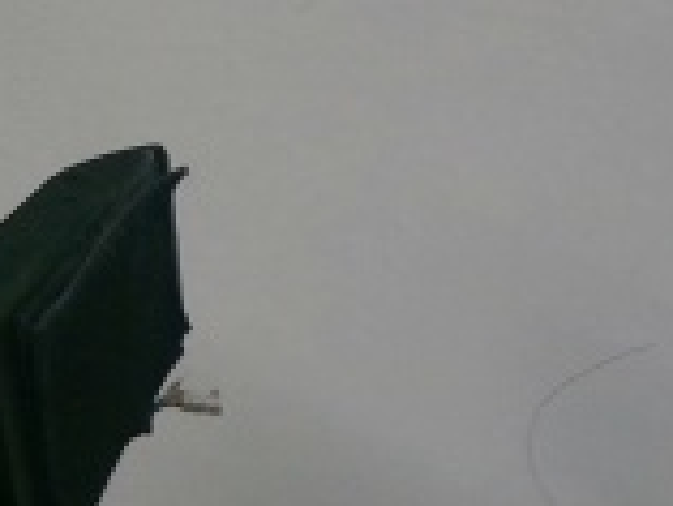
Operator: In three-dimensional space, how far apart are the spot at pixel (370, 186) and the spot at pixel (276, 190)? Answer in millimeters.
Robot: 23 millimeters
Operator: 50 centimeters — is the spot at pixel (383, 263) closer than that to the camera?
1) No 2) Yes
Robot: 2
